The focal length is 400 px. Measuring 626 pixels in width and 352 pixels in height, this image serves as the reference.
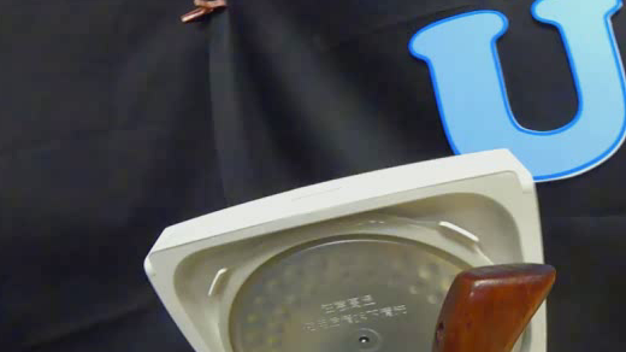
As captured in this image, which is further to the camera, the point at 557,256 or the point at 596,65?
the point at 557,256

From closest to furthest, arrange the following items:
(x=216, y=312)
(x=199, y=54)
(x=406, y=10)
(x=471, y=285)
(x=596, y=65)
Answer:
1. (x=471, y=285)
2. (x=216, y=312)
3. (x=596, y=65)
4. (x=406, y=10)
5. (x=199, y=54)

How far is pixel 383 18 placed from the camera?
0.627m

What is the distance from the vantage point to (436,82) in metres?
0.576

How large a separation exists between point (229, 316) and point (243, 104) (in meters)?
0.625

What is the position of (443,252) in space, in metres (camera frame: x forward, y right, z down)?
(0.189, 0.067, 0.045)

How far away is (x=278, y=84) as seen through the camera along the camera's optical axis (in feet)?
2.429

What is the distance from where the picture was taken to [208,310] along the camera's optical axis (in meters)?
0.232

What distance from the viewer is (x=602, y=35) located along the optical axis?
39.2cm

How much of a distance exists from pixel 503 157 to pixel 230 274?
17.2 cm

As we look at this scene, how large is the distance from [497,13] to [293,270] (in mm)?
518

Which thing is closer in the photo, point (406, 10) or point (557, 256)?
point (557, 256)

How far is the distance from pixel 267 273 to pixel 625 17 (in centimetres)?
55.4

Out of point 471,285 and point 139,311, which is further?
point 139,311

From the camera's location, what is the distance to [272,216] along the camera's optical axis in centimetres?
20.0

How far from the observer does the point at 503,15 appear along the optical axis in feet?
1.615

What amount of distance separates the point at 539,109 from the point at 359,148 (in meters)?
0.302

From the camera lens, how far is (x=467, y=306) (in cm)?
9.3

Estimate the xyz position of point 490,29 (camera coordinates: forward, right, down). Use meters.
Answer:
(0.505, 0.242, -0.260)

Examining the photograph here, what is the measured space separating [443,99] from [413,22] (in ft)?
0.552

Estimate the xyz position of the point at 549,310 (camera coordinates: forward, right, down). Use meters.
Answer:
(0.486, 0.357, 0.237)

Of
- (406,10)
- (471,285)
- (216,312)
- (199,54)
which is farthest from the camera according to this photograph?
(199,54)

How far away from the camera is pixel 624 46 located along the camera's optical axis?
37.5cm
